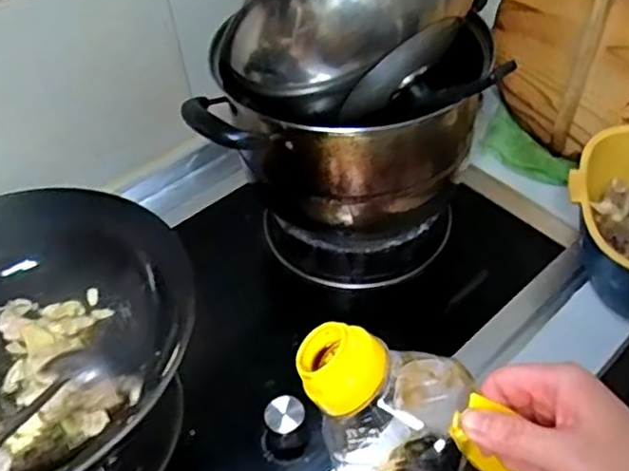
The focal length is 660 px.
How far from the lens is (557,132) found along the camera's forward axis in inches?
36.87

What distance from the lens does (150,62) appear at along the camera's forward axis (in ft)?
3.016

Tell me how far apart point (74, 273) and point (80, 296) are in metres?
0.027

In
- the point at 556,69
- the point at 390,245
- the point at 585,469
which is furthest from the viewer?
the point at 556,69

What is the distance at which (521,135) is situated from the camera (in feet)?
3.132

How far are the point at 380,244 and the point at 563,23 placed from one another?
0.402 metres

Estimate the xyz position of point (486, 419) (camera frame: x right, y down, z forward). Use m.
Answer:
(0.094, 0.100, 0.361)

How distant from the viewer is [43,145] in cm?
92.9

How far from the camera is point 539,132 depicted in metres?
0.963

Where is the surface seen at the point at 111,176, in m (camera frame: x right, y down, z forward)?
(-0.292, -0.087, 0.976)

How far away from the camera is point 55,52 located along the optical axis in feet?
2.899

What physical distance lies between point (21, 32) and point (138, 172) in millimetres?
239

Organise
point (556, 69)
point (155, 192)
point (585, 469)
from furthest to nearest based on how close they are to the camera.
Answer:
point (155, 192) → point (556, 69) → point (585, 469)

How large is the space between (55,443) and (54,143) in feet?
1.535

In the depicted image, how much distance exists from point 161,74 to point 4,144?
0.736ft

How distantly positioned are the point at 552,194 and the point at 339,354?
24.36 inches

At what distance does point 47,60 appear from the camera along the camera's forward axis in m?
0.886

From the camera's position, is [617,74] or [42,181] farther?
[42,181]

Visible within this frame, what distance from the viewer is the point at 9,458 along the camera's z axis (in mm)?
599

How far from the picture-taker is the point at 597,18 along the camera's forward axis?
0.828m

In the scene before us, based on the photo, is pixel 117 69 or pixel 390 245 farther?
pixel 117 69

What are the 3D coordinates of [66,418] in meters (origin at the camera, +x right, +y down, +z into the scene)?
(-0.221, 0.163, 0.625)
